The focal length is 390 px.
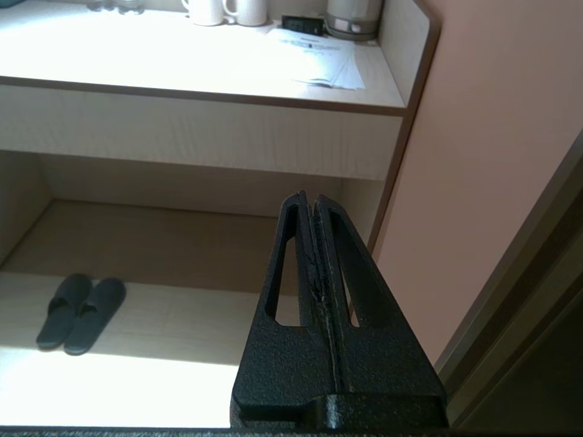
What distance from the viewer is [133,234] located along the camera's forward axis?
1.464m

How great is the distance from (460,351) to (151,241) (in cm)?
123.7

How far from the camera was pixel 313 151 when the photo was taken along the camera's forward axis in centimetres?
78.2

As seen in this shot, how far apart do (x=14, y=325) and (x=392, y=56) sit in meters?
1.275

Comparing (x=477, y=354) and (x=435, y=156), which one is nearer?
(x=477, y=354)

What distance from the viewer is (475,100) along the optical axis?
1.569ft

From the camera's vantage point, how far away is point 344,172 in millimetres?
810

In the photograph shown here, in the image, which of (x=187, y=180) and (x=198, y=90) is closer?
(x=198, y=90)

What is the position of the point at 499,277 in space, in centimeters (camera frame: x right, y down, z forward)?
(18.3, 5.2, 35.1)

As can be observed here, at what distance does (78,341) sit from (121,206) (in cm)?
60.6

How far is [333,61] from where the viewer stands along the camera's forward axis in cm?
86.5

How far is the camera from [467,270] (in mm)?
453

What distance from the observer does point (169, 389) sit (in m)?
1.058

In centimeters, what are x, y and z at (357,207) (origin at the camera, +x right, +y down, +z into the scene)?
(18.0, -2.9, 108.0)

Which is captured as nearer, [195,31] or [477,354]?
[477,354]

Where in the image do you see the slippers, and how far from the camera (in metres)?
(81,312), 1.187 metres

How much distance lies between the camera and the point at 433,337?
1.746 feet

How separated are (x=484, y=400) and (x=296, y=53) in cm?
75.8
